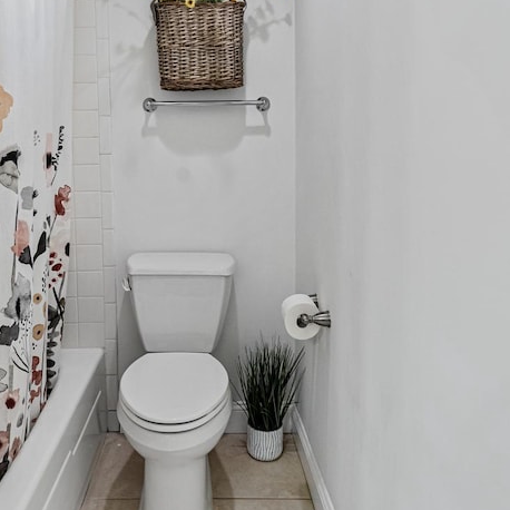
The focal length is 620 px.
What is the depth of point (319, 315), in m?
1.839
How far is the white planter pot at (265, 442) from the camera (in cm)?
232.6
